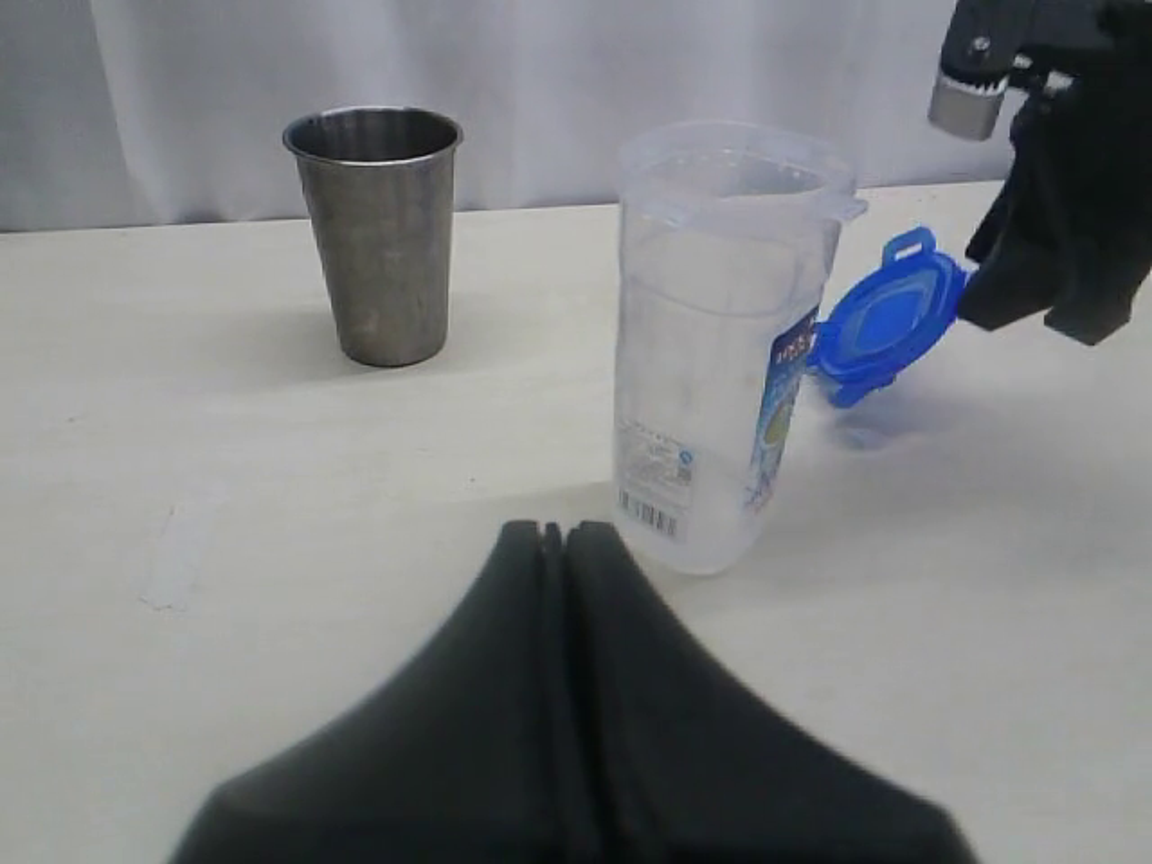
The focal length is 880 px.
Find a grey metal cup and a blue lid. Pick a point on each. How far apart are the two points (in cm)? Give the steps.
Grey metal cup: pixel (373, 166), depth ≈ 41.4 cm
Blue lid: pixel (897, 314), depth ≈ 40.6 cm
Offset in the image plane ≈ 25.1 cm
Depth offset = 41.4 − 40.6 = 0.8 cm
Distance = √(offset in the image plane² + depth offset²) = √(25.1² + 0.8²) = 25.1 cm
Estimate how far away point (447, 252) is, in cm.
48.2
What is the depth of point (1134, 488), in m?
0.424
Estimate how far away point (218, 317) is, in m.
0.537
